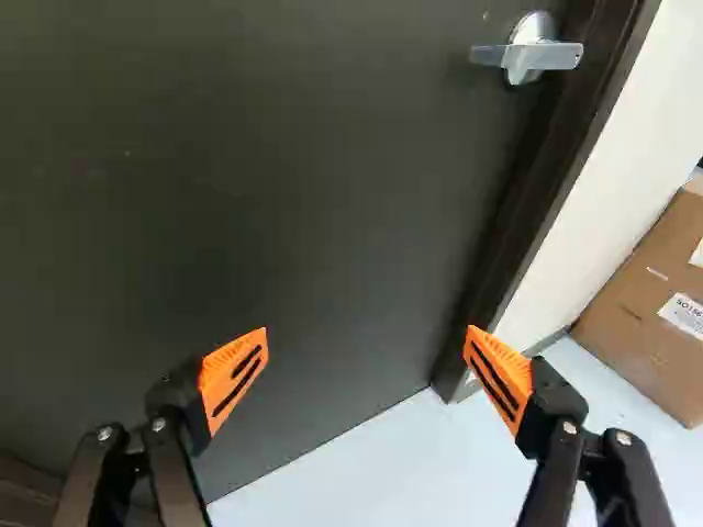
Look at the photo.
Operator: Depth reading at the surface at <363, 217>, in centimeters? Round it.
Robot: 42
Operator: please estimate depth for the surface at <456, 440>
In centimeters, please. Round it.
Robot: 91
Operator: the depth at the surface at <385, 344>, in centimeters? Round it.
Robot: 70
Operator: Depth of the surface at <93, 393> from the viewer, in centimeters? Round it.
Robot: 42
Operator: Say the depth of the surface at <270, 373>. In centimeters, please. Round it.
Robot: 56
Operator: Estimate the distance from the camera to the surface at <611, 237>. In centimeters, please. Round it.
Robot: 76
